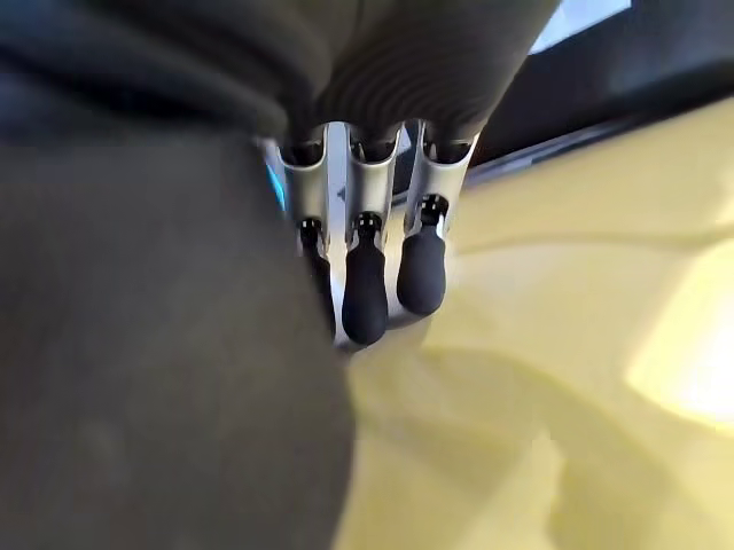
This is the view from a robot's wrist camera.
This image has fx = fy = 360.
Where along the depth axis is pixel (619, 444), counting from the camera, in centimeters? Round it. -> 11 centimeters.
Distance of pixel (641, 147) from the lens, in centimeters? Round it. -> 17 centimeters.
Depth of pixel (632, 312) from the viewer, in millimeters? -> 133 millimeters.
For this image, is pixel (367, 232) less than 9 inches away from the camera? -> Yep.
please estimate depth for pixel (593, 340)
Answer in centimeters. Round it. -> 13 centimeters.
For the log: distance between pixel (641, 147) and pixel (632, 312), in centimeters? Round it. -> 9 centimeters.
